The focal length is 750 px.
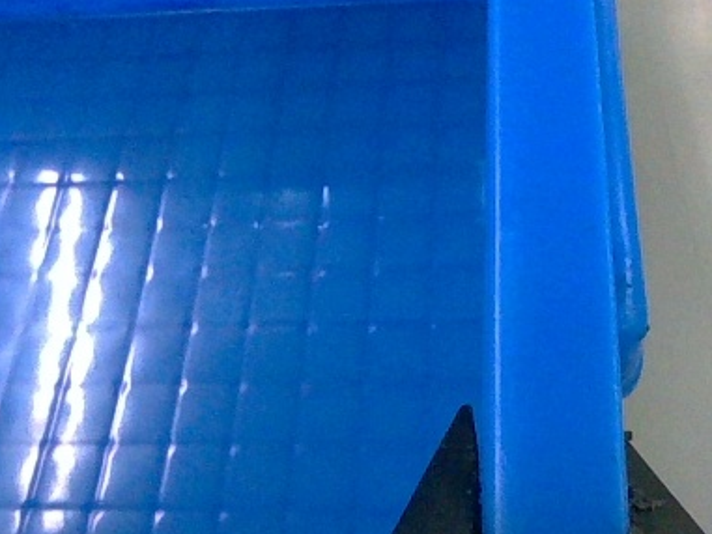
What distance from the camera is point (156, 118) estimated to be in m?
0.320

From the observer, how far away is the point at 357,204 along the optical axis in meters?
0.282

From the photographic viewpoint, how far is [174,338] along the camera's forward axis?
27.7cm

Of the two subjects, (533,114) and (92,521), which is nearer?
(533,114)

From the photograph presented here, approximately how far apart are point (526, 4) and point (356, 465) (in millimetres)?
172

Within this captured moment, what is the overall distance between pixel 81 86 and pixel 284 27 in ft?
0.299

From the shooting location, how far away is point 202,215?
0.974 feet

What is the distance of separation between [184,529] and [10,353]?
0.098 metres

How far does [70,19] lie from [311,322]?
0.632 feet

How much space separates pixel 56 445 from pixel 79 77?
159 mm

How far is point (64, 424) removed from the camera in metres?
0.274

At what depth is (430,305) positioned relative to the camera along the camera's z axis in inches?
10.17

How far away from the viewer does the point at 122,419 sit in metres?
0.269

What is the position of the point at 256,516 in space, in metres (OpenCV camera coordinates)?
(-0.030, 0.079, 0.243)

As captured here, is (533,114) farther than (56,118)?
No

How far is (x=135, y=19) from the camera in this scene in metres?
0.344

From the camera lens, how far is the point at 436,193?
0.276 m

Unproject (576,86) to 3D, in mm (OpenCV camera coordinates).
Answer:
(30, -24, 98)

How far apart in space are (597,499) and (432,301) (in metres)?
0.184

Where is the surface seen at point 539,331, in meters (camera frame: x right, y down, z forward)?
(0.021, 0.008, 0.085)

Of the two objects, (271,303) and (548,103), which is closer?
(548,103)
